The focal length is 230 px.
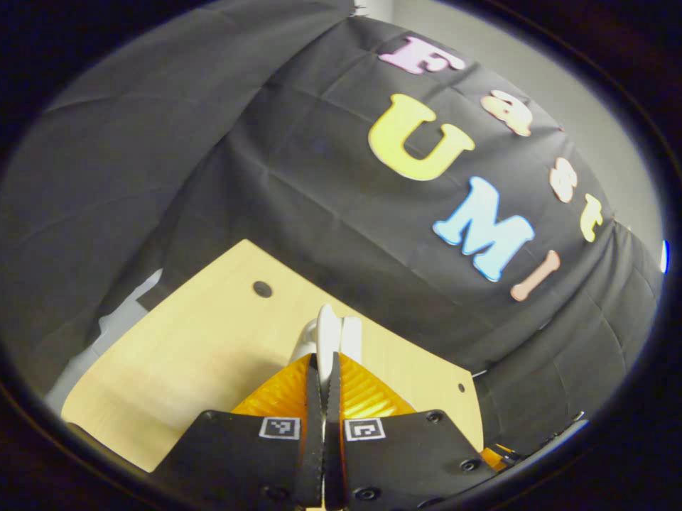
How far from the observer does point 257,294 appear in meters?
0.584

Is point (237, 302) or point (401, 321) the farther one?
point (401, 321)

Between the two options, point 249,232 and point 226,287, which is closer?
point 226,287

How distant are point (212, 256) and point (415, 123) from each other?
1173 millimetres

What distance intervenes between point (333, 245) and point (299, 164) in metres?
0.406

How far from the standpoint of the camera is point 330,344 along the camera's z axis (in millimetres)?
133

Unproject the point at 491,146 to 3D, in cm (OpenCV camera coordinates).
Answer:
(64.0, -51.8, 69.2)

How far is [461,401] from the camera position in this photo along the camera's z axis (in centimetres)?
64.5

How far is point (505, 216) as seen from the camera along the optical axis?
771 mm

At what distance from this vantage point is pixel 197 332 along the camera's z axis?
379 millimetres

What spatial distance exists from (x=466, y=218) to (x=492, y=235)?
154 millimetres

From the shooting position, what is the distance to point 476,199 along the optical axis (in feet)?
2.556

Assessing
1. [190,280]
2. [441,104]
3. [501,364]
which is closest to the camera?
[190,280]

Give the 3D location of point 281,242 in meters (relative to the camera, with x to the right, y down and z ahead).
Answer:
(-0.256, -0.065, 0.956)

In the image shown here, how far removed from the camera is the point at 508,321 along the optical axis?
0.906m

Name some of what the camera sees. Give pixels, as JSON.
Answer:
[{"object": "lid handle", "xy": [327, 334]}]

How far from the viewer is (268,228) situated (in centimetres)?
94.6

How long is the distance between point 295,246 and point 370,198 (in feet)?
1.262
